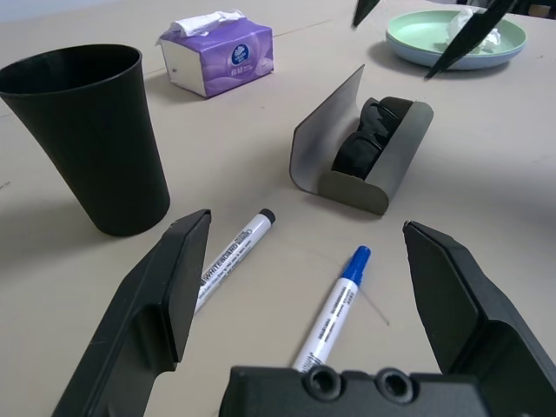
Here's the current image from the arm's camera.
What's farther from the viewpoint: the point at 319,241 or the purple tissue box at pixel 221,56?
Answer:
the purple tissue box at pixel 221,56
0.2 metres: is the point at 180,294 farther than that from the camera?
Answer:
no
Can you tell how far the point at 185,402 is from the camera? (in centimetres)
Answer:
17.5 centimetres
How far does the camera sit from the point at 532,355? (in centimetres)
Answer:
6.8 centimetres
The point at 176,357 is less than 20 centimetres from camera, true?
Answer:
yes
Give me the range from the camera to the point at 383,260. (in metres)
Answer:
0.239 metres
